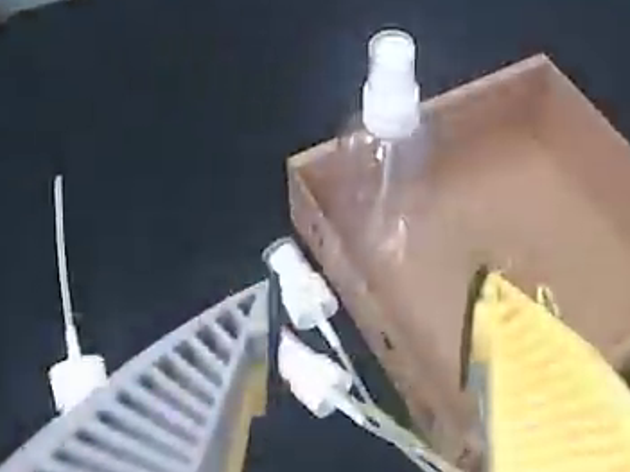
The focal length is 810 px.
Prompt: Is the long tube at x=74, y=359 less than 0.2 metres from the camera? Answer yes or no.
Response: no

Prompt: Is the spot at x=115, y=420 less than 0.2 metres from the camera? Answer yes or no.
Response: yes

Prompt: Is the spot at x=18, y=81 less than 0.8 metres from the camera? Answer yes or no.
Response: yes

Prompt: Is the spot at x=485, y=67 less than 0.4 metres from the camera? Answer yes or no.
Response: no

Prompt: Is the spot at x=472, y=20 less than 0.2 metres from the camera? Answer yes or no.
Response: no

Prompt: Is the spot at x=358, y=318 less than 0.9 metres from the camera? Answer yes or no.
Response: yes

